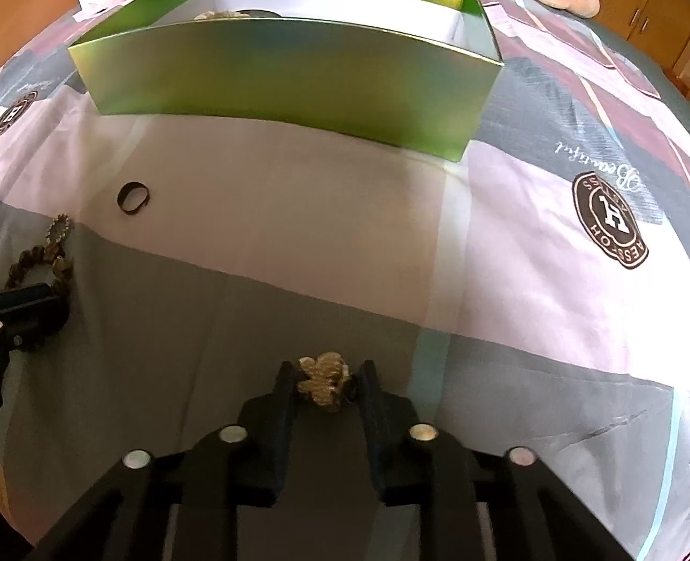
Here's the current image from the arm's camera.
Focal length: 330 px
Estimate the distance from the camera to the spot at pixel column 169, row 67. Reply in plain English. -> The spot at pixel column 169, row 67 appears at a camera distance of 0.146 m.
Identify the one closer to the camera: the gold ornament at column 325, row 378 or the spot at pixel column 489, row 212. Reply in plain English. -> Comparing how far the gold ornament at column 325, row 378 and the spot at pixel column 489, row 212 are from the camera, the nearer is the gold ornament at column 325, row 378.
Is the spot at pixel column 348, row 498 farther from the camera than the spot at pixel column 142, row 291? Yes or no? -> no
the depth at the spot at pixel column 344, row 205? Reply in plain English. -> The camera sees the spot at pixel column 344, row 205 at a depth of 0.160 m.
